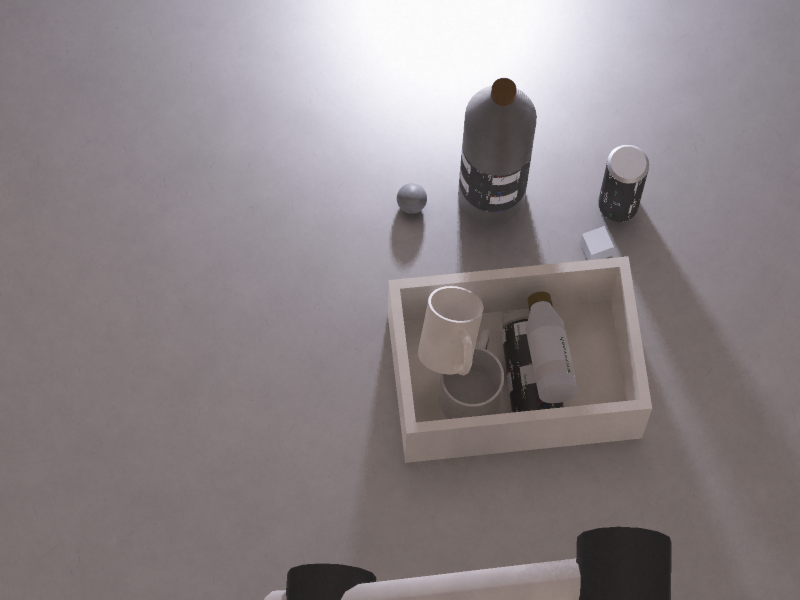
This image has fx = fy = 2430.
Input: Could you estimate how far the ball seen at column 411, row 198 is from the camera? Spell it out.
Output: Three hundred thirteen centimetres.
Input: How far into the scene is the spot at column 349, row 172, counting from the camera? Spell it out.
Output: Three hundred nineteen centimetres.
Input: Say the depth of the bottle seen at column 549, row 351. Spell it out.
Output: Two hundred ninety-seven centimetres.
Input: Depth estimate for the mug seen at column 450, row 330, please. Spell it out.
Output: Two hundred ninety-two centimetres.
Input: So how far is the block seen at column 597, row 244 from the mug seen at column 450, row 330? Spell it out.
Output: Thirty centimetres.
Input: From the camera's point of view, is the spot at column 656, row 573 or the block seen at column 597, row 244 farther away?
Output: The block seen at column 597, row 244.
